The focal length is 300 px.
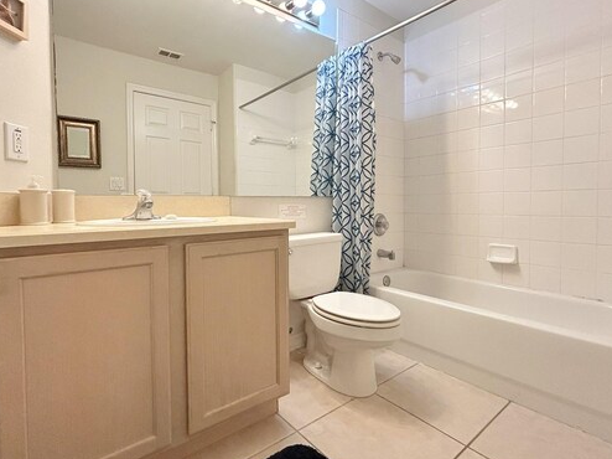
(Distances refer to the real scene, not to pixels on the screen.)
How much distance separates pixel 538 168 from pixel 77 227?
2.37 metres

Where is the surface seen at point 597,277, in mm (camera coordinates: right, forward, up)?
(1587, 1753, -251)

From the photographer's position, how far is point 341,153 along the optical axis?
193 cm

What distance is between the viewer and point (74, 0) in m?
1.12

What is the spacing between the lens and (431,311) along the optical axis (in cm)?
172

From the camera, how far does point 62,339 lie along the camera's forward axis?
0.76 meters

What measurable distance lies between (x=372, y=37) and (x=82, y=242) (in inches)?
83.6

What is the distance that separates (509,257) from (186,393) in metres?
2.03

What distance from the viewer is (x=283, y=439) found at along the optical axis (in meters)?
1.18

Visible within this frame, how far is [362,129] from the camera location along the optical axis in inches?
74.2

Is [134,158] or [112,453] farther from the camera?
[134,158]

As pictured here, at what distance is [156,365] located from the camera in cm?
91

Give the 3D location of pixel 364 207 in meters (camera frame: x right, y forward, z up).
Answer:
(0.37, 1.94, 0.15)

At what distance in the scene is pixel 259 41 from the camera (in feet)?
5.47

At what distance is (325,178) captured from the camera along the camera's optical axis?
2.00m

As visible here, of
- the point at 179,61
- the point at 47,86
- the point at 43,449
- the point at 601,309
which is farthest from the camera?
the point at 601,309

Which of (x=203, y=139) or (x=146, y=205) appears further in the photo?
(x=203, y=139)

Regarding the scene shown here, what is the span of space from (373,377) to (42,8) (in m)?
2.05

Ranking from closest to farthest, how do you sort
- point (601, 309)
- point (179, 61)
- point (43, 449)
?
point (43, 449), point (179, 61), point (601, 309)

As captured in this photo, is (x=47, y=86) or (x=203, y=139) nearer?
(x=47, y=86)

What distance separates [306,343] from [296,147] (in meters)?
1.22

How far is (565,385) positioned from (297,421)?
109 cm

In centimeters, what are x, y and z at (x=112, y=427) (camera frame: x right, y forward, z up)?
(-55, 86, -56)
